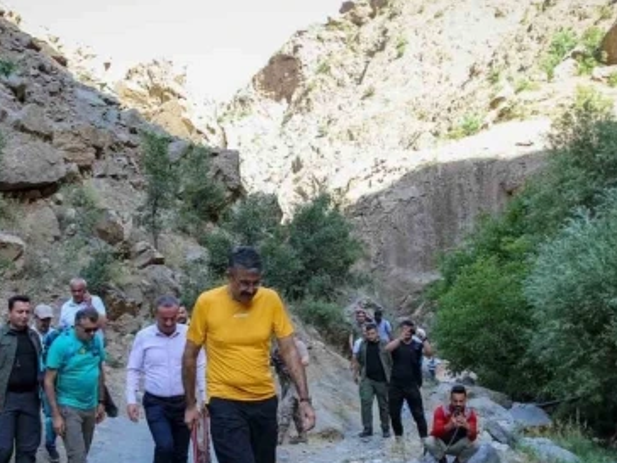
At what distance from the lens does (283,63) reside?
267 ft

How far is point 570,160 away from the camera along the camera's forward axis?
80.1 feet

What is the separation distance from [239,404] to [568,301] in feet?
38.2

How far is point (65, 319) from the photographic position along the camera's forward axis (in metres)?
8.52

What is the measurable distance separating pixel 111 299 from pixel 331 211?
11.8 meters

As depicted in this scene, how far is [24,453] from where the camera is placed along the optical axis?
6.73m

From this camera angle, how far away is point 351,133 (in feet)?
213

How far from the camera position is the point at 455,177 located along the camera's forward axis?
44.0 meters

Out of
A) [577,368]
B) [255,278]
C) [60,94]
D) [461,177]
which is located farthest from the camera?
[461,177]

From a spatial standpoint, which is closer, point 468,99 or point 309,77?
point 468,99

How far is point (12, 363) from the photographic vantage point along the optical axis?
6655mm

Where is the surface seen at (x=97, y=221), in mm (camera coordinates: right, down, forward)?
(-4645, -217, 15473)

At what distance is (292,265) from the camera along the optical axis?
840 inches

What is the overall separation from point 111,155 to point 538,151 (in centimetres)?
2931

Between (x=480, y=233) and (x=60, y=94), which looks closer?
(x=60, y=94)

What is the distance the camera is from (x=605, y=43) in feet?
168

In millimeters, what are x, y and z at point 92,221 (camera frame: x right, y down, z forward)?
(-4723, -215, 15359)

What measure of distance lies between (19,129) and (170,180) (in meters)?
3.92

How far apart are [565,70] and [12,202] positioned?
45139 millimetres

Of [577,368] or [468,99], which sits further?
[468,99]

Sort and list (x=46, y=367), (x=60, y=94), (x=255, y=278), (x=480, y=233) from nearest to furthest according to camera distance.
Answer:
1. (x=255, y=278)
2. (x=46, y=367)
3. (x=60, y=94)
4. (x=480, y=233)

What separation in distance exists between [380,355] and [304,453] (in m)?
1.95

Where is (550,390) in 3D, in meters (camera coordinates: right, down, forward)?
(5.76, 3.82, 17.07)
